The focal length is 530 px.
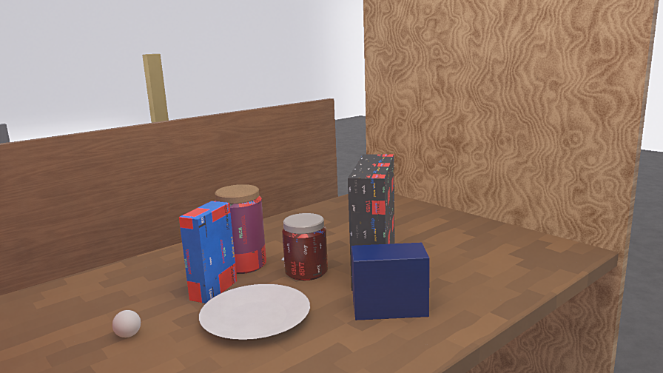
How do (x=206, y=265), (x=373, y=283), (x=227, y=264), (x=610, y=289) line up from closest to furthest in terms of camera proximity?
1. (x=373, y=283)
2. (x=206, y=265)
3. (x=227, y=264)
4. (x=610, y=289)

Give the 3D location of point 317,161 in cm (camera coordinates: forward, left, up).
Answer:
(158.1, 4.3, 7.4)

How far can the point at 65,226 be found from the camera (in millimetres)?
1149

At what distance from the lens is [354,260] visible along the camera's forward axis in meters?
0.79

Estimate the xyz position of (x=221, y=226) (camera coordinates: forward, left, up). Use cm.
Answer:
(89.9, 18.7, -6.9)

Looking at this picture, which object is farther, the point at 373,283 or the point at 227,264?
the point at 227,264

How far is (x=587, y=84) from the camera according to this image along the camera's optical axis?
3.247 ft

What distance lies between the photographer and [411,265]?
2.575 ft

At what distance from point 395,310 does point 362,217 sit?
0.16 metres

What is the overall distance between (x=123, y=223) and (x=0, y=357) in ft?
1.66

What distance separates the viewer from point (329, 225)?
1.22 m

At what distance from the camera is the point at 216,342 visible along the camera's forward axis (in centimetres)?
76.6

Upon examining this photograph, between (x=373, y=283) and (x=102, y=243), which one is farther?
(x=102, y=243)

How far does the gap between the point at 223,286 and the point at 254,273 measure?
84mm

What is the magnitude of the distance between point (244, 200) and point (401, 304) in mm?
339

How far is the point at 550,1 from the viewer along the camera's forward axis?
3.310 ft

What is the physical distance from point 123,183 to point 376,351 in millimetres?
765

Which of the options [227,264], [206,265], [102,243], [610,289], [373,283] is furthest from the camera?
[102,243]

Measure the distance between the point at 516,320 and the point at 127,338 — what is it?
0.58m

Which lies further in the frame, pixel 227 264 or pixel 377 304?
pixel 227 264

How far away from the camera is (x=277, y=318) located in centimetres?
81.6

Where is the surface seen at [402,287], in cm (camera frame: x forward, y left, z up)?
(79.5, -10.7, -15.2)

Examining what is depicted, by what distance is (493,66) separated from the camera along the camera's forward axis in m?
1.13
